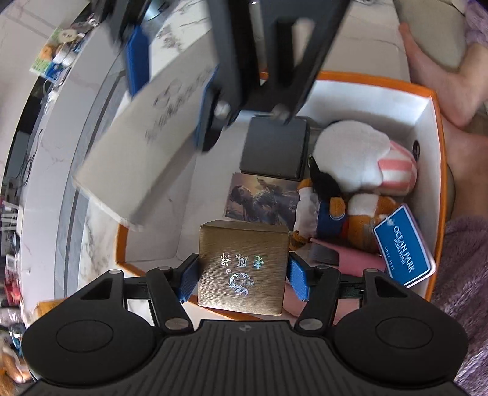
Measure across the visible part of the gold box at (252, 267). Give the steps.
Real size ≈ 5.0 cm
Edges: (201, 263), (285, 271)
Size in pixels = √((285 − 201)² + (271 − 263)²) = 84 px
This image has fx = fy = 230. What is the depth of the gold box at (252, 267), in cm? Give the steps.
Depth = focal length × real size ÷ size in pixels = 230 × 5.0 ÷ 84 = 13.7 cm
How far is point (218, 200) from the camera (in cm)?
32.2
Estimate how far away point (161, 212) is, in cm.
30.6
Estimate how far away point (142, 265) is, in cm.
26.4
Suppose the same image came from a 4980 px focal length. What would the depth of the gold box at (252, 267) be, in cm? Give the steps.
Depth = focal length × real size ÷ size in pixels = 4980 × 5.0 ÷ 84 = 296.4 cm
